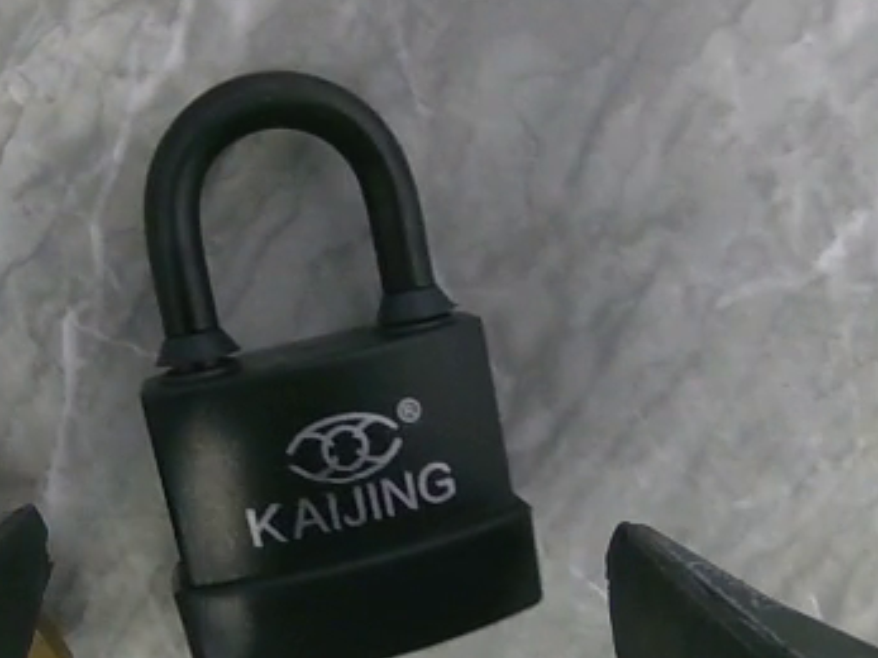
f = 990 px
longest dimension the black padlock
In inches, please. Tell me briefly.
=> The length of the black padlock is about 3.5 inches.
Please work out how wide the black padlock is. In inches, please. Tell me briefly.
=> The width of the black padlock is 2.0 inches.
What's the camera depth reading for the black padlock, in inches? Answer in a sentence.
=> The camera's distance to the black padlock comes out to 5.8 inches.
